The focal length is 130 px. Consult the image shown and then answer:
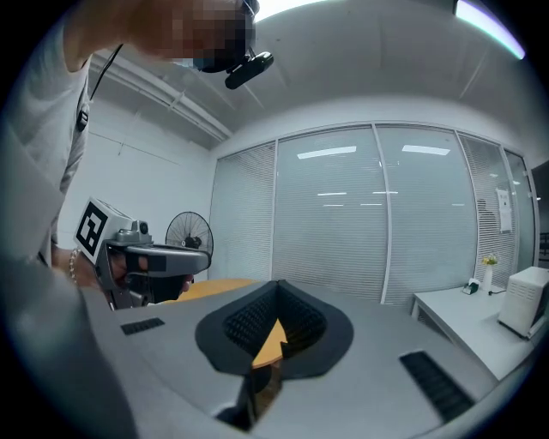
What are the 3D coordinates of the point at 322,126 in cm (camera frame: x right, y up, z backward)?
(51.4, 100.9, -121.5)

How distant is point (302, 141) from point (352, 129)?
0.56 m

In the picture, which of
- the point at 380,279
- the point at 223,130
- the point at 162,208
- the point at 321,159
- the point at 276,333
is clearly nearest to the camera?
the point at 276,333

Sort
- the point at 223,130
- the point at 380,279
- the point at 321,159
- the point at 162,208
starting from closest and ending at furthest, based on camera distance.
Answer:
1. the point at 380,279
2. the point at 321,159
3. the point at 162,208
4. the point at 223,130

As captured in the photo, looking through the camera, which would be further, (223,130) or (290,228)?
(223,130)

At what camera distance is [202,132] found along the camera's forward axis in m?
1.90

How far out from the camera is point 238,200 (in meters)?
1.63

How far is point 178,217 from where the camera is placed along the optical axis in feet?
4.64

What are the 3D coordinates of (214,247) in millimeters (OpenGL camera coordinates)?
(-880, -421, -1748)

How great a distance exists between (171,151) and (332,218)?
7.403 feet

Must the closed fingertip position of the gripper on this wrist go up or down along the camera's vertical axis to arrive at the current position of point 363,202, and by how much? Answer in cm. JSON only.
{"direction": "up", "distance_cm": 18.8}

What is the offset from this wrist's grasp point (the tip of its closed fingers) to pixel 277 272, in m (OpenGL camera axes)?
(0.021, -0.513, -1.195)

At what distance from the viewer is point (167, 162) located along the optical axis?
1.42 meters

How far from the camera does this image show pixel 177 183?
61.97 inches

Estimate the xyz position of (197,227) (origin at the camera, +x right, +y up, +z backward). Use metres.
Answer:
(-0.988, -0.120, -1.496)

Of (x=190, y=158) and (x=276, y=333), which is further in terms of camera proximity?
(x=190, y=158)

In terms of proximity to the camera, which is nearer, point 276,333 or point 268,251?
point 276,333

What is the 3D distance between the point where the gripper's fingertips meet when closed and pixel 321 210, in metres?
1.16

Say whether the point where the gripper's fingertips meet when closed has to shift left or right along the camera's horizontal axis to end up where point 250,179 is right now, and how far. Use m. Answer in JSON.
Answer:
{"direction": "left", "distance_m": 0.308}

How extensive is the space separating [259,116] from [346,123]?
4.117ft

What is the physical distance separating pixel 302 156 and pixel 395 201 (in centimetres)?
99.9

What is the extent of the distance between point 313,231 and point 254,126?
1694 mm

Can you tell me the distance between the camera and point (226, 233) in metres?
1.66

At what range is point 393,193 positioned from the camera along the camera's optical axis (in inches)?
35.54

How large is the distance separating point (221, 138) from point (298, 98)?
1325 millimetres

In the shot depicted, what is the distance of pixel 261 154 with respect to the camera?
154.7cm

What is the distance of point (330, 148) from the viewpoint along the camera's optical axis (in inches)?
46.63
